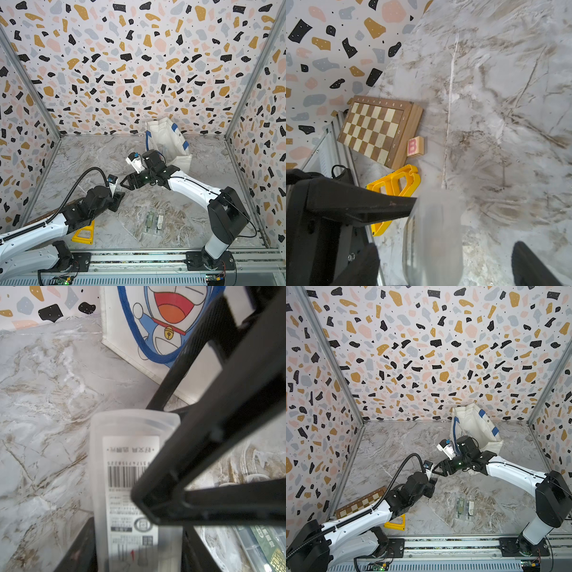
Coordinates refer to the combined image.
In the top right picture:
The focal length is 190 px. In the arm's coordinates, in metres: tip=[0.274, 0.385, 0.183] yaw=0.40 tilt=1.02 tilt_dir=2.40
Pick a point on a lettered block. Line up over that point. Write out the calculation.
Lettered block: pixel (415, 146)
Going straight down, the gripper lands at: (528, 243)
Error right in the image: about -0.164 m
Error up in the image: about 0.141 m
Image right, in the arm's axes = (cos(yaw), sin(yaw)) = (cos(0.40), sin(0.40)) = (0.921, 0.389)
Image up, in the arm's axes = (-sin(yaw), cos(yaw)) = (-0.389, 0.921)
Move = error right * image right + error up * image up = -0.164 * (0.921, 0.389) + 0.141 * (-0.389, 0.921) = (-0.206, 0.066) m
Goal = tip + move = (0.274, 0.385) + (-0.206, 0.066) = (0.068, 0.451) m
Length of the move = sqrt((-0.206)^2 + 0.066^2) = 0.216 m
Lined up before the move (within 0.02 m)? 0.216 >= 0.02, so no
